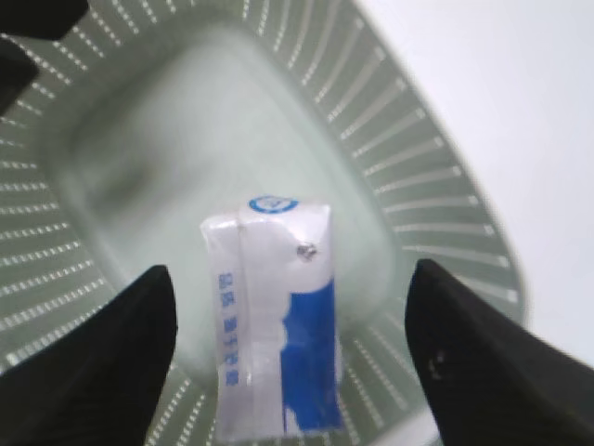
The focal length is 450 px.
Q: What's the depth of pixel (212, 169) in this frame? I need it in centimetres. Roughly is fine. Spell it out.
A: twenty-seven centimetres
Q: What's the depth of pixel (35, 225) in this frame? I need it in centimetres. Roughly is fine. Spell it out.
A: twenty-five centimetres
Q: What's the depth of pixel (193, 349) in this frame? I need it in centimetres. Roughly is fine. Spell it out.
A: twenty-eight centimetres
Q: What's the depth of pixel (181, 142) in this frame? I need it in centimetres. Roughly is fine. Spell it out.
A: twenty-seven centimetres
Q: What's the depth of pixel (192, 347) in this frame? I need it in centimetres. Roughly is fine. Spell it out.
A: twenty-eight centimetres
Q: What's the depth of pixel (229, 96) in this frame? I need it in centimetres. Roughly is fine. Spell it out.
A: twenty-eight centimetres
